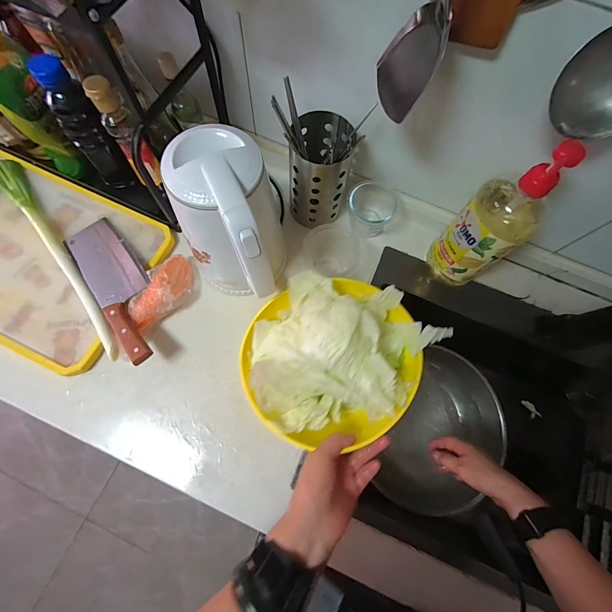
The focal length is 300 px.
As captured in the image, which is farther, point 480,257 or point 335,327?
point 480,257

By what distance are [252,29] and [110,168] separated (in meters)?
0.327

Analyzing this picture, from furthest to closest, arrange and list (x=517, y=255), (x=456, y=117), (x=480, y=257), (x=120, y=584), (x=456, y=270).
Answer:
(x=120, y=584), (x=517, y=255), (x=456, y=270), (x=480, y=257), (x=456, y=117)

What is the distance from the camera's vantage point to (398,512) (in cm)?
55.0

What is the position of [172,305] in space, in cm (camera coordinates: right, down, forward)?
(-22.0, -0.1, 49.5)

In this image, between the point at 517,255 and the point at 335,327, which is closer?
the point at 335,327

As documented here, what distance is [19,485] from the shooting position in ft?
3.859

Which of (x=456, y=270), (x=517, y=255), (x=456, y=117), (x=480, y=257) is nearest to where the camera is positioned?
(x=456, y=117)

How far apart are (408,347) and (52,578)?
1580 mm

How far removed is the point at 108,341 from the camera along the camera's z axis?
1.546 feet

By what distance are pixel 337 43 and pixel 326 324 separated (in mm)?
377

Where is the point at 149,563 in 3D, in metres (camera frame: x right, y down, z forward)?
(-0.578, 0.954, 1.106)

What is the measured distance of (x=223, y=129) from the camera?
1.116 ft

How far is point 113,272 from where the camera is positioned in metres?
0.508

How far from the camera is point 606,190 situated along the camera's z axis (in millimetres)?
431

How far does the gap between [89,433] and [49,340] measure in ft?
0.542

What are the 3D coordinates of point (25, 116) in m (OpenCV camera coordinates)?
(-0.436, -0.295, 0.465)

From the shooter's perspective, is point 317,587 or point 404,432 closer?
point 317,587

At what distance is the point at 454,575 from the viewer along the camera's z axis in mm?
447

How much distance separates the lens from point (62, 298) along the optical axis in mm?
510

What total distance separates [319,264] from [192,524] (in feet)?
3.860

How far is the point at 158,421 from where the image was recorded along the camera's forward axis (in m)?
0.477

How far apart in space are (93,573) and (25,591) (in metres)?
0.251
